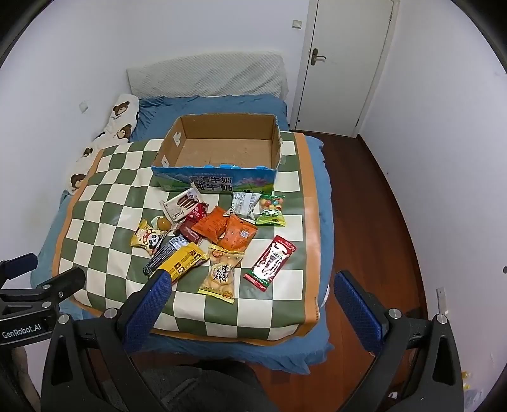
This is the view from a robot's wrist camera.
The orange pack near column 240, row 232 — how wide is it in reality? About 7.1 centimetres, judging by the image.
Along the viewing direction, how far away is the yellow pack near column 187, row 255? Maybe 47.3 centimetres.
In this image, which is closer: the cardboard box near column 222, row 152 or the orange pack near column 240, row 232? The orange pack.
